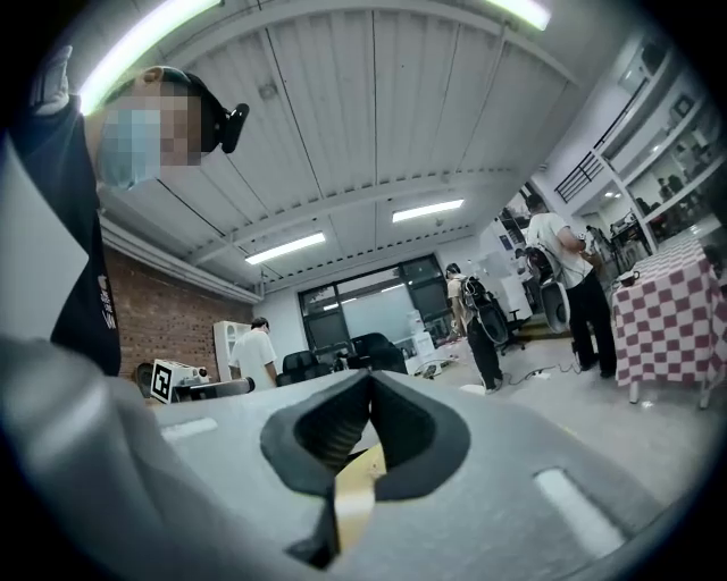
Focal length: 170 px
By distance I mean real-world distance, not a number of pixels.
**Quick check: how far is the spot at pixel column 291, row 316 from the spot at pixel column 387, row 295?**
244.7 centimeters.

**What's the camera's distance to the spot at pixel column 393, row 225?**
346.6 centimeters.

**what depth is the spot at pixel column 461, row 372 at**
274.0 centimeters.

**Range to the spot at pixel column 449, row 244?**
443.4 centimeters.

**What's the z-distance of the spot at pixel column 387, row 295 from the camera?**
437.3 centimeters.

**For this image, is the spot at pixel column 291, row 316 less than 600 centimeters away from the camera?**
Yes.

